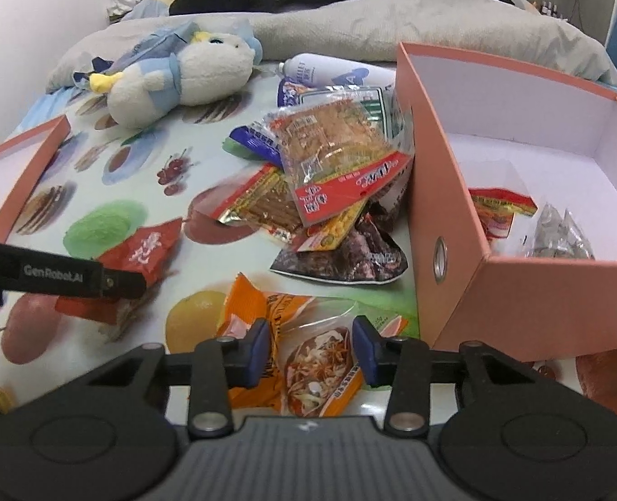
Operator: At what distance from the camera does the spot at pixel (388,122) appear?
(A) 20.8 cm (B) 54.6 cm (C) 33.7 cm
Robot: (C)
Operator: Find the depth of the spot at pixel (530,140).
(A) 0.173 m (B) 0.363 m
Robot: (B)
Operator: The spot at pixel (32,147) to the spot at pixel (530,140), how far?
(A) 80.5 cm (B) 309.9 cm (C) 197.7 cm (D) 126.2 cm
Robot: (A)
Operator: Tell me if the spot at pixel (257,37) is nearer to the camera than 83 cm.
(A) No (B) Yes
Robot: (B)
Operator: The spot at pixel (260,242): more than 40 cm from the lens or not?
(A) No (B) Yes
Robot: (A)
